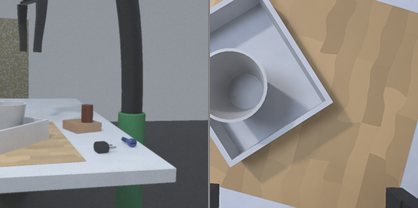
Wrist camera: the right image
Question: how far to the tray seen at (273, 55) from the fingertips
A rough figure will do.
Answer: 23 cm away.

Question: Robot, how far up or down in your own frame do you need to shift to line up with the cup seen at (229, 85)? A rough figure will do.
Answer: Roughly 8 cm up.

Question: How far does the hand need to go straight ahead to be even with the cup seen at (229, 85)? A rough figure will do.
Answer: 19 cm in the pointing direction.

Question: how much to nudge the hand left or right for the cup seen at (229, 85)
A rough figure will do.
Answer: It comes to 10 cm left.

